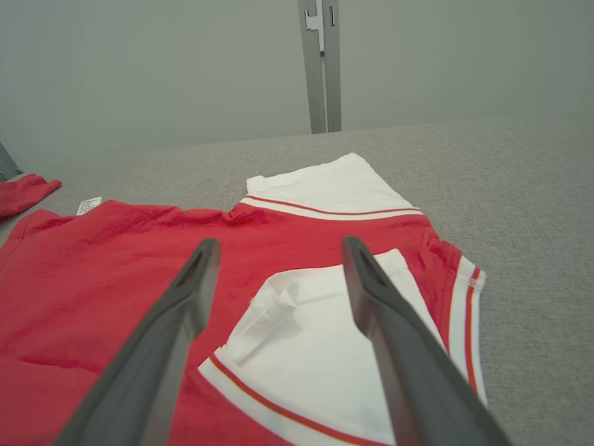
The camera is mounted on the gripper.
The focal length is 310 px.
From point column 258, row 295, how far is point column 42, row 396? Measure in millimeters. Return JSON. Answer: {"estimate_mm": 151}
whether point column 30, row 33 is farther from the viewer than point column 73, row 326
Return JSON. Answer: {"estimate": true}
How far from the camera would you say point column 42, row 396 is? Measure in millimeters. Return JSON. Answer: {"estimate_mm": 173}
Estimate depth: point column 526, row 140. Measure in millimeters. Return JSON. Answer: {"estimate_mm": 373}
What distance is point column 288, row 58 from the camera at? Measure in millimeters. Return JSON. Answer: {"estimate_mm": 672}
